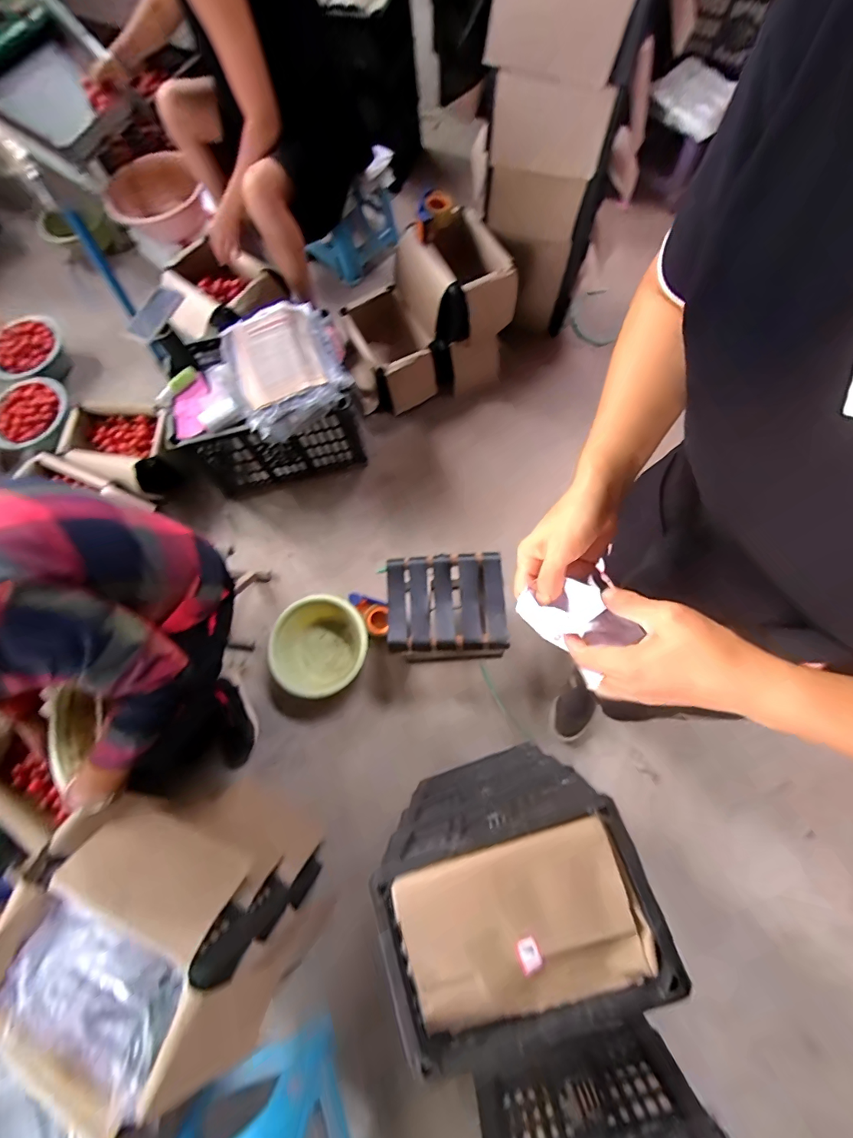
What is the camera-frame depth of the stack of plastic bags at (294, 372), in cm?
113.1
